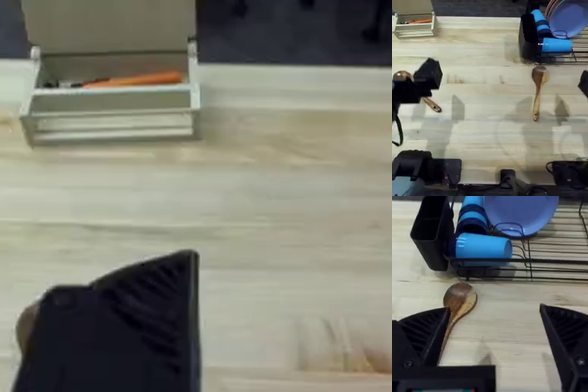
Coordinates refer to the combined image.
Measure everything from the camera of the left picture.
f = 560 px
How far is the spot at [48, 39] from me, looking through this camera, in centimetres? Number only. 62.1
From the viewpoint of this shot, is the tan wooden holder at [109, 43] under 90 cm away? yep
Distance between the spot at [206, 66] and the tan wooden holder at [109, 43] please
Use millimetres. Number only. 129
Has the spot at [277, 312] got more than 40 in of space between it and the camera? nope
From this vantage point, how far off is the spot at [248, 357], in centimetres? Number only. 42.3
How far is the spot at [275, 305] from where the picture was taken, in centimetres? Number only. 45.4
